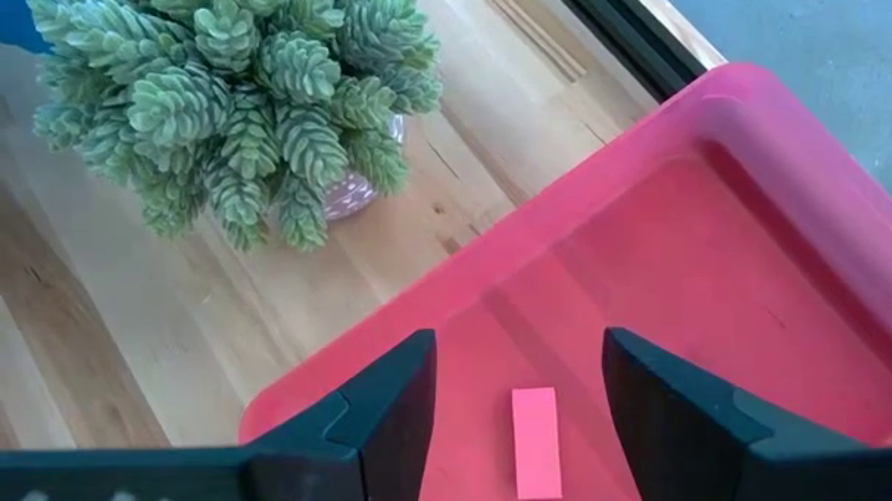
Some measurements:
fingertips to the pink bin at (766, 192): 0.194 metres.
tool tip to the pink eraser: 0.139 metres.
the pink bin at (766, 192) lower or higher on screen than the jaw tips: Higher.
